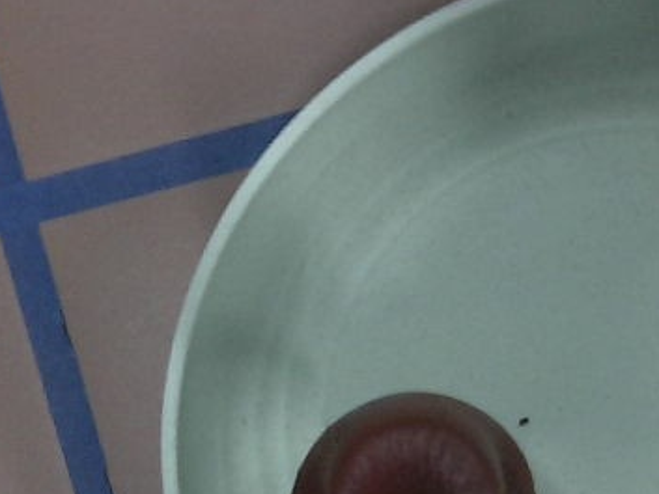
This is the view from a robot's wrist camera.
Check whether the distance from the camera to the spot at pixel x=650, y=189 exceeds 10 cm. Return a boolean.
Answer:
true
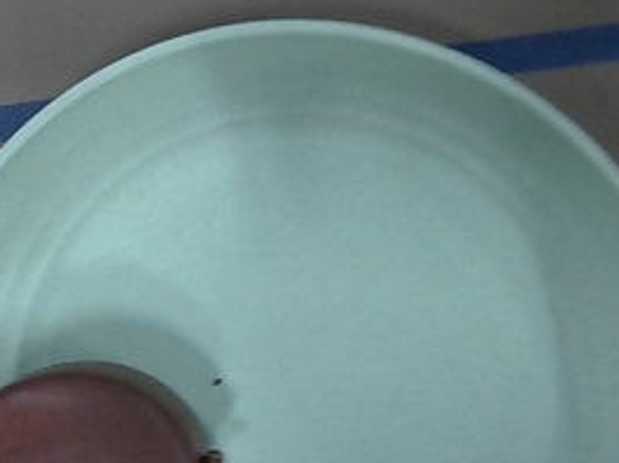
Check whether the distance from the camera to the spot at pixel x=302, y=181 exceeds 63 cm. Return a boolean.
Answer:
false
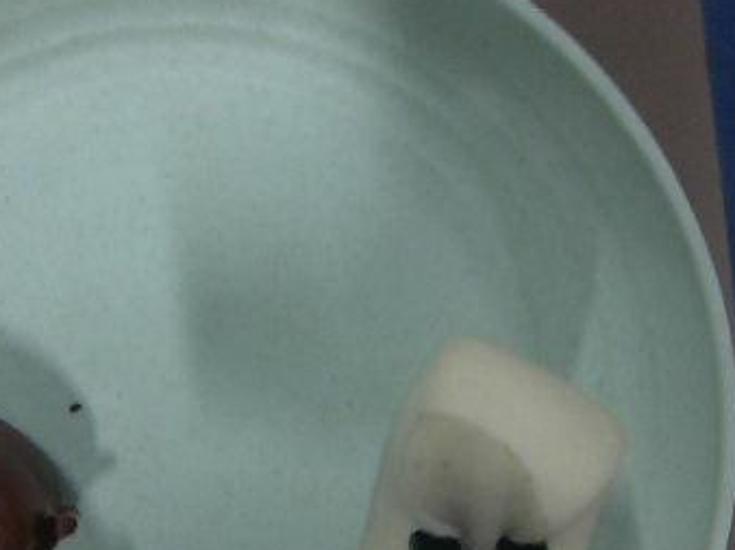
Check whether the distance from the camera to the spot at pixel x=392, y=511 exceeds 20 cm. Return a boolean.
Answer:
false
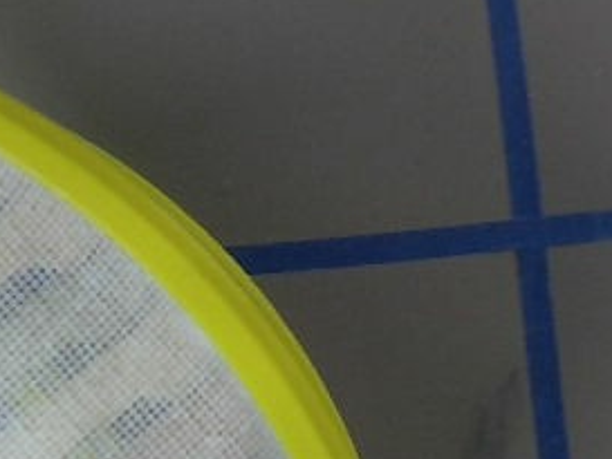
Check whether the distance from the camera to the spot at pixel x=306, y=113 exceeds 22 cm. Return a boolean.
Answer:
true
